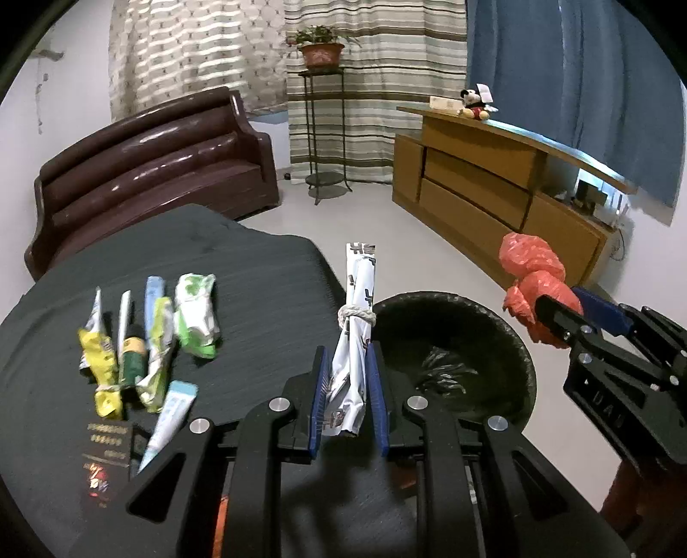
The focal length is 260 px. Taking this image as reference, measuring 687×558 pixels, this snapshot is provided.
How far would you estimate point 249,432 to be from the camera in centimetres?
6.2

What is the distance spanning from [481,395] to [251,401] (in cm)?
31.1

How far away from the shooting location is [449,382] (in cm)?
35.5

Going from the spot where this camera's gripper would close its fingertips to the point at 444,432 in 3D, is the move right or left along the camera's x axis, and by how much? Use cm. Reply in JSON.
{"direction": "right", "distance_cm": 2.7}

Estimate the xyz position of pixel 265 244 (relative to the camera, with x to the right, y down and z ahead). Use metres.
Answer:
(-0.092, -0.050, 0.285)

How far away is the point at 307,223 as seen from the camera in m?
1.57

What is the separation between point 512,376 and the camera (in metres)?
0.28

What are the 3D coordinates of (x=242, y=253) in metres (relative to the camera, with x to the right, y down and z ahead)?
(-0.116, -0.039, 0.272)

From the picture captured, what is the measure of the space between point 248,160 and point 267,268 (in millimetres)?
1736

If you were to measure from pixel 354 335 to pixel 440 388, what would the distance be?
0.995ft

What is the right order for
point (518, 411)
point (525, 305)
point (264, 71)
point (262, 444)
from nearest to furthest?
1. point (262, 444)
2. point (525, 305)
3. point (518, 411)
4. point (264, 71)

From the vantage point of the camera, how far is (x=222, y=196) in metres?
1.47

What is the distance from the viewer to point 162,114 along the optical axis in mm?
1274

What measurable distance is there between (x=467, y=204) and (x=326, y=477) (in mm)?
1248

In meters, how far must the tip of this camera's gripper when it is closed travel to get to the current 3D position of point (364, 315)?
0.03

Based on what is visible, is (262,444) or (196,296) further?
(196,296)

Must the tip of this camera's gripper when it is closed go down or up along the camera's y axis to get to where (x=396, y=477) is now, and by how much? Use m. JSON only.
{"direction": "down", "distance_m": 0.065}

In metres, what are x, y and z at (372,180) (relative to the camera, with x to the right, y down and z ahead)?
(0.200, -0.878, 1.997)

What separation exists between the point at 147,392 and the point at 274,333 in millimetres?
106

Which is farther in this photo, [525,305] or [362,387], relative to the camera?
[525,305]

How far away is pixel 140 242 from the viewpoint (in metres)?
0.36

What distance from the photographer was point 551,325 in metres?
0.11

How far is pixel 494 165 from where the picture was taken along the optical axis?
0.84 meters

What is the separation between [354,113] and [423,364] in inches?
75.13

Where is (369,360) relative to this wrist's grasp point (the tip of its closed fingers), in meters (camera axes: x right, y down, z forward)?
(0.009, -0.006, -0.025)

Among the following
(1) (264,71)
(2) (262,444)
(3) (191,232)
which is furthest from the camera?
(1) (264,71)

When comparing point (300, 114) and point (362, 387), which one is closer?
point (362, 387)
